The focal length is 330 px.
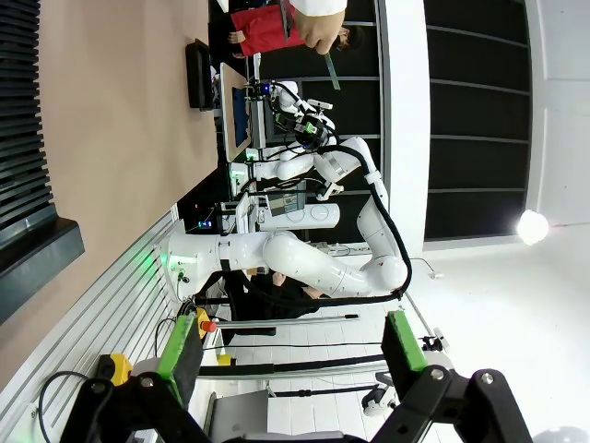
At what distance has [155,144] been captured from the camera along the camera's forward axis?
0.555 meters

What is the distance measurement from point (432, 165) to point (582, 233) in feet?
9.181

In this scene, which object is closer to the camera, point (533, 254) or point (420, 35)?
point (420, 35)

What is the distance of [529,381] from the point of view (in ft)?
8.562

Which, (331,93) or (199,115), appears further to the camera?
(331,93)

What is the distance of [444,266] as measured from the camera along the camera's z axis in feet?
15.940

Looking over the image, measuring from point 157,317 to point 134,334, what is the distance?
127 mm

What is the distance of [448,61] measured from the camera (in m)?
4.358

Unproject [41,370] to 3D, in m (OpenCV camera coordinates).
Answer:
(-0.382, 0.217, 0.367)

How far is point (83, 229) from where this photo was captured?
33.1 centimetres

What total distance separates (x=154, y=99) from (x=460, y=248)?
18.781 ft

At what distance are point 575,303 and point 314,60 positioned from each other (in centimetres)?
516.2

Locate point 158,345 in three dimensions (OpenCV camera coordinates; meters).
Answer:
(-0.362, 0.316, 0.800)

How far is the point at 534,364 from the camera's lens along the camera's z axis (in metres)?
2.801

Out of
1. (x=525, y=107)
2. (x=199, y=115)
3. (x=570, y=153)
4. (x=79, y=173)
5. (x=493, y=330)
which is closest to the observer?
(x=79, y=173)

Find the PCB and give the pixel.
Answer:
(331, 69)

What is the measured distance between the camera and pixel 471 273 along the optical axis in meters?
4.604

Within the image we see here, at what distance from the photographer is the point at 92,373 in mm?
505
